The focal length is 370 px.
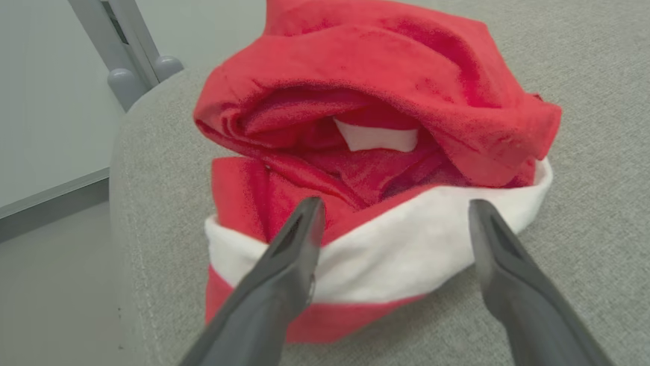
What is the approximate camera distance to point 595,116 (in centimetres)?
20.4

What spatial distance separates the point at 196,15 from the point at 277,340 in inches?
24.81

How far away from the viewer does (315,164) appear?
15.0cm

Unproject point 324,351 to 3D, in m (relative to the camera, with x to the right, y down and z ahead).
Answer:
(0.000, 0.068, 0.149)

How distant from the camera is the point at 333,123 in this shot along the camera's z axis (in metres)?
0.144

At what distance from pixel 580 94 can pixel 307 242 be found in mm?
227

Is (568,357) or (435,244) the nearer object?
(568,357)

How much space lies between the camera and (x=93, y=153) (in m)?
0.674

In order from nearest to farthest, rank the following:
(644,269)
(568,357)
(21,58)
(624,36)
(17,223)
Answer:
(568,357) → (644,269) → (624,36) → (21,58) → (17,223)

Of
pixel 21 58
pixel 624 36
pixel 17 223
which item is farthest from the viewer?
pixel 17 223

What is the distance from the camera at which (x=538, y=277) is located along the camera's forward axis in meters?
0.072

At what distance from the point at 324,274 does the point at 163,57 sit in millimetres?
616

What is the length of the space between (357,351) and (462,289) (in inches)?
1.96

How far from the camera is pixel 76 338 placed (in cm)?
56.6

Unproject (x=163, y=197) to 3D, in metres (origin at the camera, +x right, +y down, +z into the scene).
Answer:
(-0.099, 0.009, 0.244)

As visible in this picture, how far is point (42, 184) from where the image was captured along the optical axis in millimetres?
669

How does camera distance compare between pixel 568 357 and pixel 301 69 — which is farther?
pixel 301 69

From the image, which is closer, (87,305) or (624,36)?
(624,36)

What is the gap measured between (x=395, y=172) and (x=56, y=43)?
2.003 ft

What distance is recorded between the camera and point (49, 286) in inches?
25.04

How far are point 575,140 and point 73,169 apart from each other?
74.3 cm

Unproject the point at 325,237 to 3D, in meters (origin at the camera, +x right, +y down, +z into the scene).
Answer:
(0.001, 0.016, 0.109)

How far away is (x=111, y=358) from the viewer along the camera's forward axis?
0.537 m
